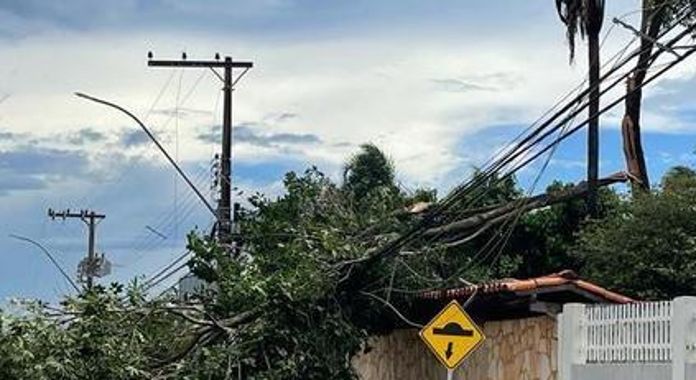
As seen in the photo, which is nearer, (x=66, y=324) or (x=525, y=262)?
(x=66, y=324)

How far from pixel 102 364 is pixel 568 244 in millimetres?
14406

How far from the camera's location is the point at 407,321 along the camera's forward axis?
18.1 metres

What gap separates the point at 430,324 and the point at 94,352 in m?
4.91

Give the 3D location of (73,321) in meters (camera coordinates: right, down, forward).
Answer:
(-3.94, 1.90, 17.76)

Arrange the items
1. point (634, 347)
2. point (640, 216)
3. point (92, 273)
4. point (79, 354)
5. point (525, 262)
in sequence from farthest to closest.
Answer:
point (92, 273) → point (525, 262) → point (640, 216) → point (79, 354) → point (634, 347)

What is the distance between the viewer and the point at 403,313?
19.0m

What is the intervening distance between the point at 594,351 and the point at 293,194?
6.64 meters

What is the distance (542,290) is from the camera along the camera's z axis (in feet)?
50.8

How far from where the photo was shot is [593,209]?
24.3 meters

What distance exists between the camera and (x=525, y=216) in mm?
28616

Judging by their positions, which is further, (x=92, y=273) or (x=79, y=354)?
(x=92, y=273)

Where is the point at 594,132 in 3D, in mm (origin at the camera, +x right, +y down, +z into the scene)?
(4871, -1143, 23659)

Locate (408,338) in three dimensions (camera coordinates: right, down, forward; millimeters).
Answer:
(1037, 2529, 20590)

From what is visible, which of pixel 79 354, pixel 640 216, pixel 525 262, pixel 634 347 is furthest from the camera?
pixel 525 262

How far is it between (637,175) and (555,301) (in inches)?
425

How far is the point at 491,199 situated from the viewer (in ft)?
98.7

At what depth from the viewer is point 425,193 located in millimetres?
34387

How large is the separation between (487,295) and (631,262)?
17.7 ft

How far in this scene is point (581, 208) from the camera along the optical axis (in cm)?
2862

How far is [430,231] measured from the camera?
1962 centimetres

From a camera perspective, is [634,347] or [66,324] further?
[66,324]

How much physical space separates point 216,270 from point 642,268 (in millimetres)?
7209
